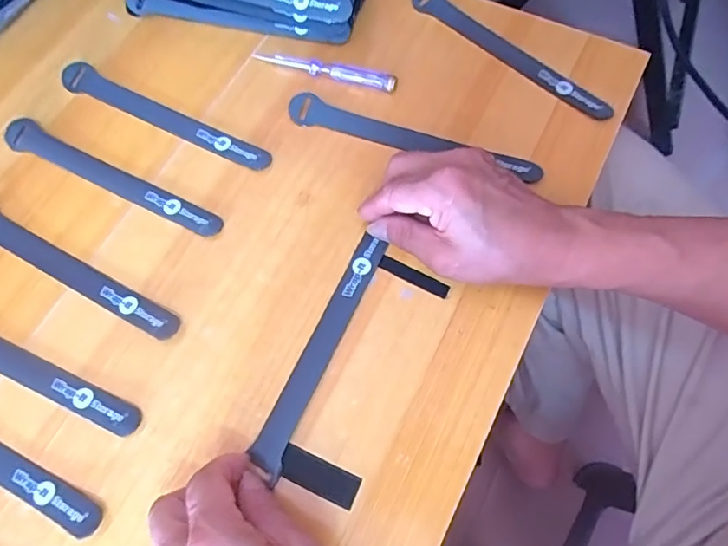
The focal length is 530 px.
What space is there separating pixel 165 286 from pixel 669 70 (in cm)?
85.1

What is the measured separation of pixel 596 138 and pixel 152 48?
37.4 cm

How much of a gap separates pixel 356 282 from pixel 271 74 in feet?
0.658

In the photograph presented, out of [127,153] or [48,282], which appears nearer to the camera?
[48,282]

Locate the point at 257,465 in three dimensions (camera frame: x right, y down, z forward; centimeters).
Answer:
(-6.5, 11.8, 32.1)

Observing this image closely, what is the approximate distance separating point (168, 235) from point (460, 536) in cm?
62.6

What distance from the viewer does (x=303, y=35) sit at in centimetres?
44.7

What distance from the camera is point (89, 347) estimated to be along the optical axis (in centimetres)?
35.9

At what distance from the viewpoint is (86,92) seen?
1.444 ft

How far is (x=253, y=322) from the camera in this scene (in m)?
0.358

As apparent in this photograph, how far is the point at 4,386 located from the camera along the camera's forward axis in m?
0.350

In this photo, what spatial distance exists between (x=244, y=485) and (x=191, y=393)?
0.074 m

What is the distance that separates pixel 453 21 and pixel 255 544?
419 millimetres

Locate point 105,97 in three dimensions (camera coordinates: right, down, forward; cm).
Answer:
(-21.2, -14.4, 43.9)

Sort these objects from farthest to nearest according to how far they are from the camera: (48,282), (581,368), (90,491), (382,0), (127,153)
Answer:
(581,368) → (382,0) → (127,153) → (48,282) → (90,491)

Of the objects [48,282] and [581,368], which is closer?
[48,282]

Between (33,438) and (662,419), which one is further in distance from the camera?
(662,419)

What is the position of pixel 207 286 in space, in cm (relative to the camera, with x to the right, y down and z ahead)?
(-10.9, 1.0, 37.0)

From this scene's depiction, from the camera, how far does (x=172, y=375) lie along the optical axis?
34.8 cm

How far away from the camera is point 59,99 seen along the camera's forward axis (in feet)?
1.438

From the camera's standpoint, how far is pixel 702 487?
1.290ft

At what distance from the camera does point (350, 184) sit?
39.6cm

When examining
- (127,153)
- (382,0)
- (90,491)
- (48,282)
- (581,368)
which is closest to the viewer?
(90,491)
